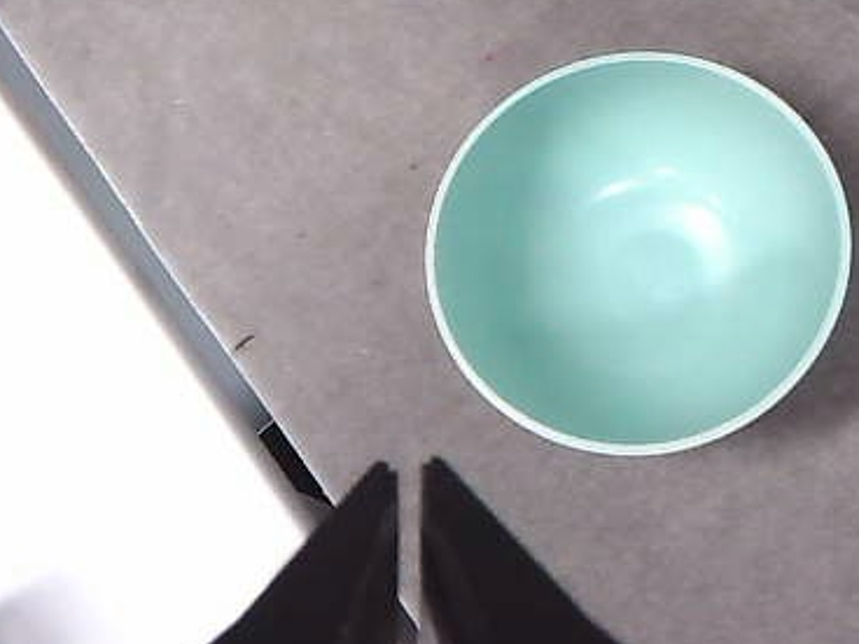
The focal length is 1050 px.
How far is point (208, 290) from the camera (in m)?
0.403
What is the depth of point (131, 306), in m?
0.409
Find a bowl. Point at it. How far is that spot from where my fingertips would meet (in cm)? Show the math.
Where the fingertips would meet: at (412, 496), depth ≈ 12.3 cm
Bowl: at (640, 250), depth ≈ 35.3 cm
Ahead = object depth - fingertip depth = 35.3 - 12.3 = 23.0 cm
Right of the fingertips ≈ 7.8 cm
Down from the fingertips ≈ -2.7 cm
Straight-line distance = √(ahead² + right² + down²) = √(23.0² + 7.8² + (-2.7)²) = 24.4 cm
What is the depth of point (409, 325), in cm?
37.5
